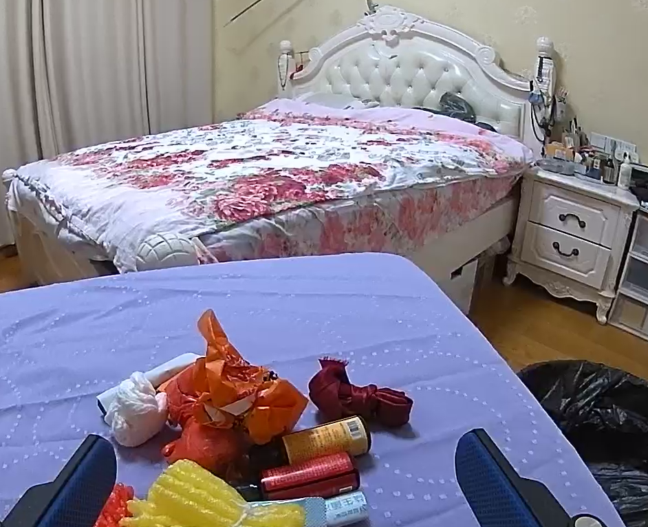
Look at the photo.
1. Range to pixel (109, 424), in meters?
0.250 meters
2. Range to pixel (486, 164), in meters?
1.394 meters
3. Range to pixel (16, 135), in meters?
2.075 meters
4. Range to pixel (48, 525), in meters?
0.058 meters
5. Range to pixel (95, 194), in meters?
0.816 meters
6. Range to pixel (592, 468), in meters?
0.385 meters
